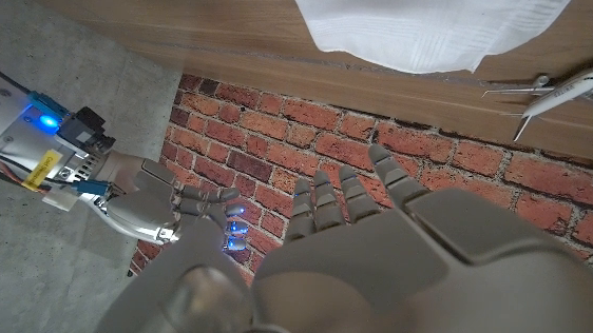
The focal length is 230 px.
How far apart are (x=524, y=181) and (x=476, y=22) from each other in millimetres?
462

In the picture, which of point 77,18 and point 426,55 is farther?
point 77,18

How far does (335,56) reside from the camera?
0.384 metres

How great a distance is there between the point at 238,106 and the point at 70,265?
885 mm

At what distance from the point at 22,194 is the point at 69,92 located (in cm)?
33.7

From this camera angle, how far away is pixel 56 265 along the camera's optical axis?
2.857 ft

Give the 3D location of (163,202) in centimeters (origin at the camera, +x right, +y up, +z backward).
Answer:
(-16.5, -4.1, -28.7)

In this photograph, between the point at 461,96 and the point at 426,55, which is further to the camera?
the point at 461,96

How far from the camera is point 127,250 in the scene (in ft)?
3.520

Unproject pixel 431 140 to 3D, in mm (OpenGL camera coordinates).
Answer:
(331, 59, -583)

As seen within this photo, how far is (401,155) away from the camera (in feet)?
1.995

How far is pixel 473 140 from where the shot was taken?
0.549m

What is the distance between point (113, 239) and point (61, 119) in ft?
3.421

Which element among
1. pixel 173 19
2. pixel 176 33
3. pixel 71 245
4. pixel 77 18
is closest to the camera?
pixel 173 19

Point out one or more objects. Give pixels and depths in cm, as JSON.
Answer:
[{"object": "plane", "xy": [552, 91], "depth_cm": 26.4}]

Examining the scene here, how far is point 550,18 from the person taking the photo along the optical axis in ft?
0.622

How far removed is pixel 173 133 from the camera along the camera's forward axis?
96.4cm

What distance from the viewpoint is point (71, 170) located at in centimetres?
22.4
